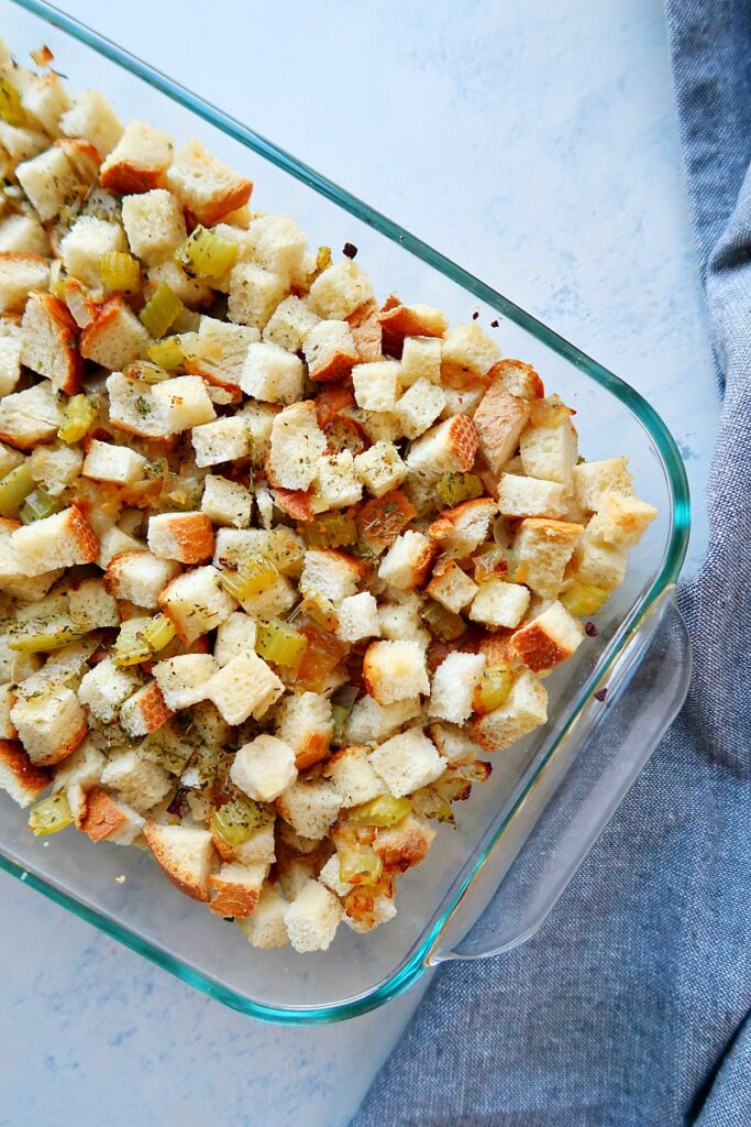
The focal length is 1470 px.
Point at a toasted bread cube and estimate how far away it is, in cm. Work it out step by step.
Position in the image: (206, 184)
Edge pixels: (176, 159), (236, 207)
Apparent size = √((236 − 176)² + (207 − 159)²) = 77 px
True size ≈ 2.6 cm
Distance from the camera = focal length × true size / apparent size = 1470 × 2.6 / 77 = 49.6 cm
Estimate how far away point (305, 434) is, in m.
0.498
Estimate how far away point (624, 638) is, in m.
0.520
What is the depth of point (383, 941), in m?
0.533
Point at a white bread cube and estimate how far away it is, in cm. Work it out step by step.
Position in the image: (512, 714)
Edge pixels: (481, 746), (543, 685)
Apparent size = √((543 − 481)² + (746 − 685)²) = 87 px
True size ≈ 3.0 cm
Distance from the camera = focal length × true size / apparent size = 1470 × 3.0 / 87 = 50.7 cm
